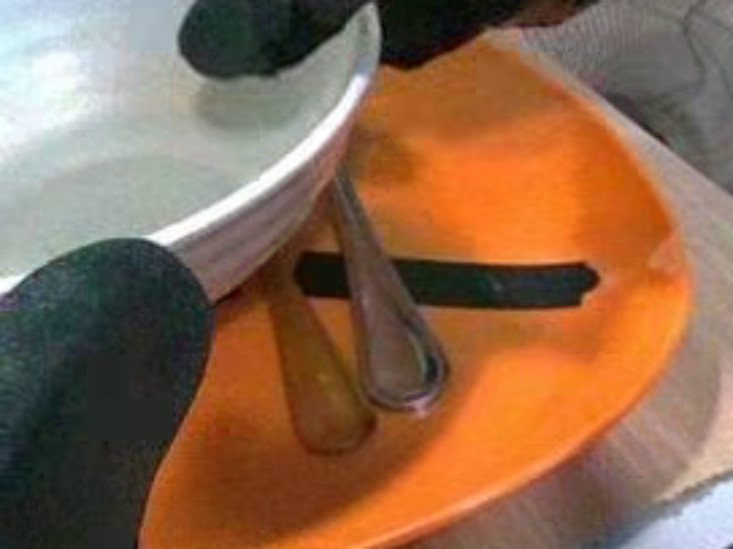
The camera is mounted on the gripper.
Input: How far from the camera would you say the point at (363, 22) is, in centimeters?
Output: 25.6 centimeters
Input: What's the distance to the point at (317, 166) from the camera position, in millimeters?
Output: 238 millimeters
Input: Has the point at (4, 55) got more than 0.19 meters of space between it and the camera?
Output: yes
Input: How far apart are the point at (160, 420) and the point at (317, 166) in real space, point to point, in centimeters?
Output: 15.0 centimeters
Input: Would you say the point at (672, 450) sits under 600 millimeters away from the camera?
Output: yes
